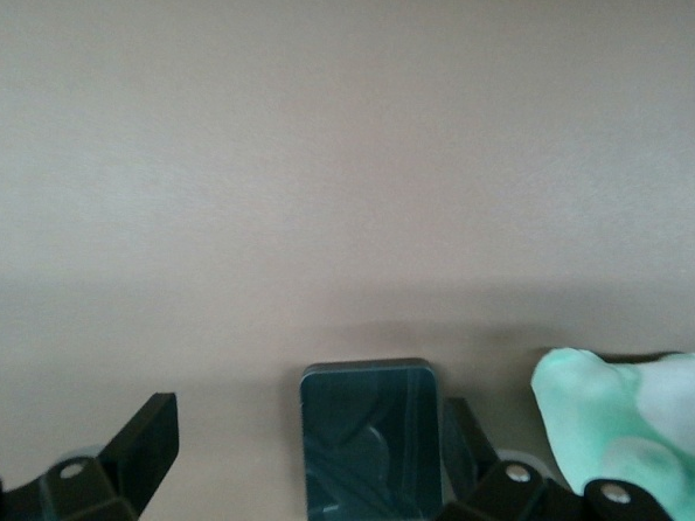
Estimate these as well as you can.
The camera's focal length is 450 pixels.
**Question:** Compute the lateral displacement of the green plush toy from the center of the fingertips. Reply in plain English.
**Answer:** Seen from the wrist camera, the green plush toy is offset from the fingertips by 123 mm to the right.

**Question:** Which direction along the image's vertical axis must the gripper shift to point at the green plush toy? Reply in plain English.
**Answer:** In the wrist camera image, pointing straight at the green plush toy requires the gripper to move down.

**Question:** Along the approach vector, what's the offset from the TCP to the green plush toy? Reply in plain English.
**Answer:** Projected onto the approach axis, the distance from the fingertips to the green plush toy comes to 6 mm.

